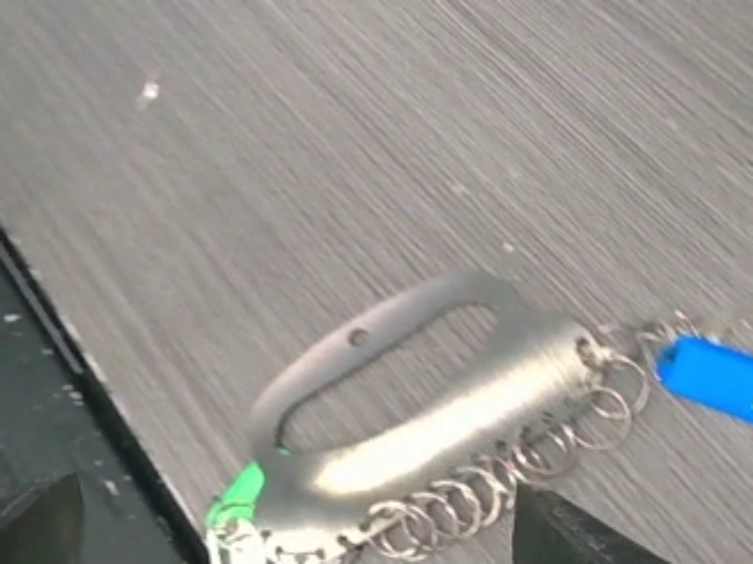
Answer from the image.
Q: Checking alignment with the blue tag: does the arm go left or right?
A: From what I can see, right.
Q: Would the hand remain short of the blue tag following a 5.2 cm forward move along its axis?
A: yes
